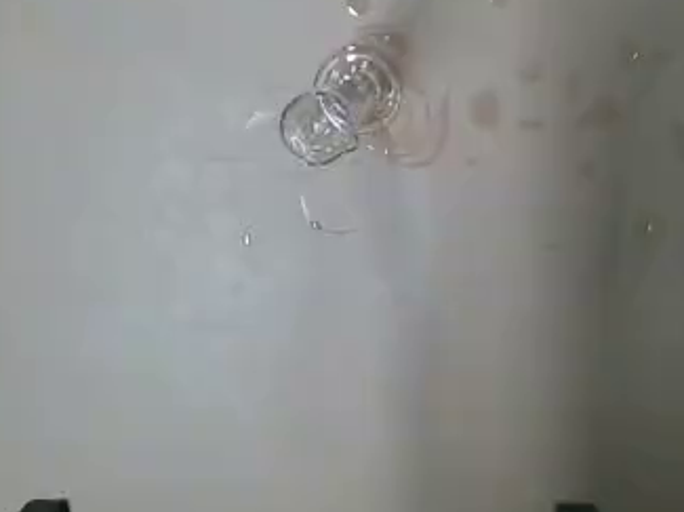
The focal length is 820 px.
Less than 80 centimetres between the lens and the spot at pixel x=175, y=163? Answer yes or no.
yes
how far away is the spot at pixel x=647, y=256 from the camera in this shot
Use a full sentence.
The distance between the lens and the spot at pixel x=647, y=256 is 57.7 centimetres.
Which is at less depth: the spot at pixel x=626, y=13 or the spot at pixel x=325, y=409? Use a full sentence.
Weighing the spot at pixel x=626, y=13 against the spot at pixel x=325, y=409 for camera distance, the nearer is the spot at pixel x=626, y=13.
